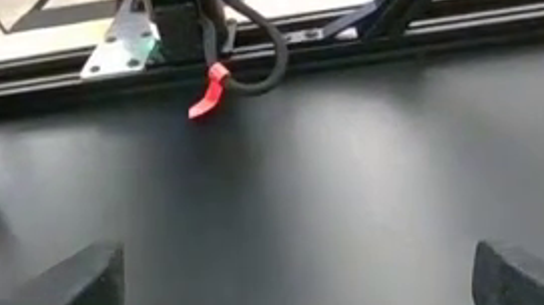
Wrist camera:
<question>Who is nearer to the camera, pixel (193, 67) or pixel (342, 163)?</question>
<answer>Pixel (342, 163), by the look of it.</answer>
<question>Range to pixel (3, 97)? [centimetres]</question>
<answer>Looks like 49.0 centimeters.</answer>
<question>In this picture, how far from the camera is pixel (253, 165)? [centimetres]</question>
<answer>I'd say 38.5 centimeters.</answer>
